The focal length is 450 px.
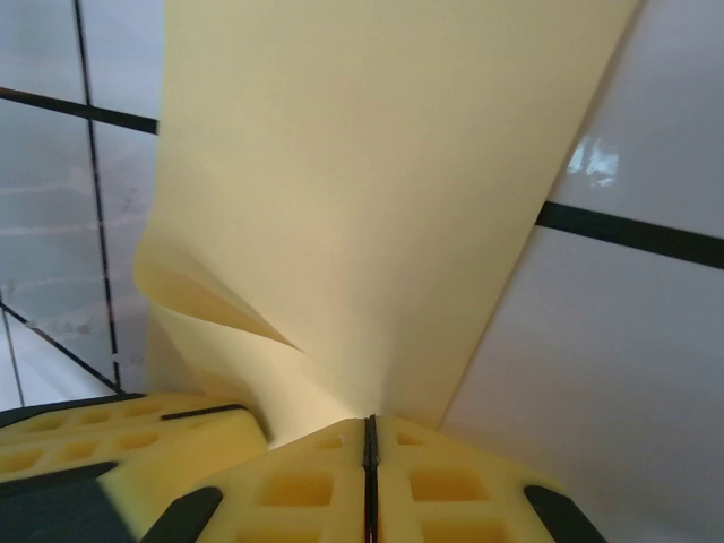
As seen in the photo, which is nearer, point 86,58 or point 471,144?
point 471,144

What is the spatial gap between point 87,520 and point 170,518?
0.042 meters

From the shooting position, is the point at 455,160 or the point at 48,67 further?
the point at 48,67

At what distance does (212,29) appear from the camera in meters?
0.097

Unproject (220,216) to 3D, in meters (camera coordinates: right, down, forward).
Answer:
(-0.035, -0.015, 0.111)

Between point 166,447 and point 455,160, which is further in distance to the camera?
point 166,447

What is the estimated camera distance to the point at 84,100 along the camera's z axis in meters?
0.131

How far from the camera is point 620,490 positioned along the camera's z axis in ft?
0.242

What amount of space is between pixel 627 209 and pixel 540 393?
34 mm

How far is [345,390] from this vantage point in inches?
4.05

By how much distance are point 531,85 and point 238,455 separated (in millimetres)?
103

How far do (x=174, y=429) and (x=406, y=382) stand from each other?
0.191 ft

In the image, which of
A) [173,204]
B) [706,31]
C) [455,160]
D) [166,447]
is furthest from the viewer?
[173,204]

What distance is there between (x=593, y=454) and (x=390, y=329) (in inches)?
1.64

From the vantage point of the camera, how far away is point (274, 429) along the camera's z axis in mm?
122

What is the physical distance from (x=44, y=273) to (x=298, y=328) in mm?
136

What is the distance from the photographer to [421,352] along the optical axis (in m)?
0.089

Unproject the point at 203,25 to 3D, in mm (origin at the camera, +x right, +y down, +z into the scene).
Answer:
(-35, -55, 98)

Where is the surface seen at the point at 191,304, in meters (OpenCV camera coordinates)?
(-0.049, 0.008, 0.128)

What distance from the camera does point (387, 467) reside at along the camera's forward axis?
2.73 inches

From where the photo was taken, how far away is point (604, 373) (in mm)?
70

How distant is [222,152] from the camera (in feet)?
0.344

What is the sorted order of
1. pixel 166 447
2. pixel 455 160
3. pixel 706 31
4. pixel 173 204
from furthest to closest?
pixel 173 204
pixel 166 447
pixel 455 160
pixel 706 31
